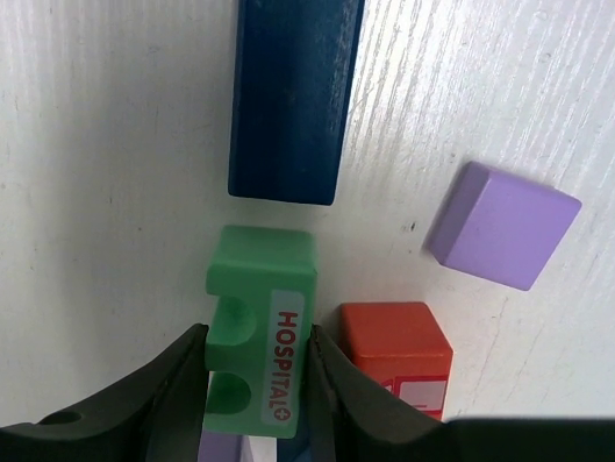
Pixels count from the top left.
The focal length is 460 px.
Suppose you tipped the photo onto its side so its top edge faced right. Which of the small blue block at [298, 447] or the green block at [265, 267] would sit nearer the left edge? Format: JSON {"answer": "the small blue block"}
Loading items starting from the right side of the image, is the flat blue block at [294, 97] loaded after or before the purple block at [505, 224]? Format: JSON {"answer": "after"}
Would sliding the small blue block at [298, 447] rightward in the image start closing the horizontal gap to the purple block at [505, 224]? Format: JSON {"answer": "yes"}
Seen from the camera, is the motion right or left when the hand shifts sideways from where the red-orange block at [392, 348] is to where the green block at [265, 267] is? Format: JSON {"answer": "left"}
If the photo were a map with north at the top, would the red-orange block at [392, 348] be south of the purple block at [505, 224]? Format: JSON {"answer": "yes"}
